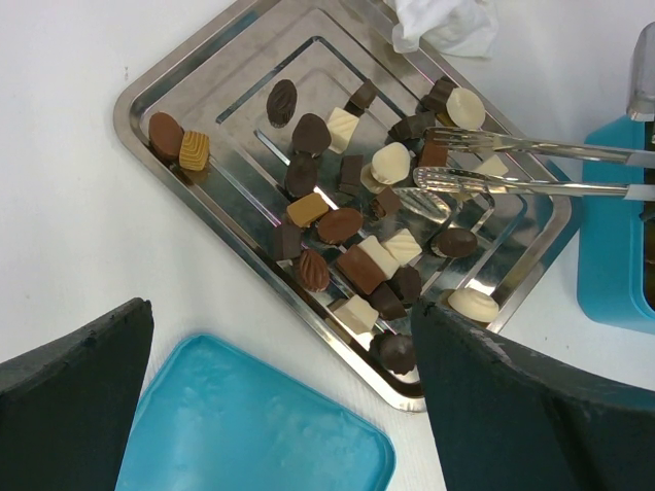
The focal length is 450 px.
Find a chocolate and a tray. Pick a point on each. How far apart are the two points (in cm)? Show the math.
Chocolate: pixel (283, 93), depth ≈ 36.6 cm
Tray: pixel (310, 41), depth ≈ 39.1 cm
Offset in the image plane ≈ 5.9 cm
Depth offset = 39.1 - 36.6 = 2.5 cm
Distance = sqrt(offset in the image plane^2 + depth offset^2) = sqrt(5.9^2 + 2.5^2) = 6.4 cm
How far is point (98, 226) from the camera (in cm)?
33.7
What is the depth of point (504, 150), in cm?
39.0
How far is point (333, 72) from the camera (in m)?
0.389
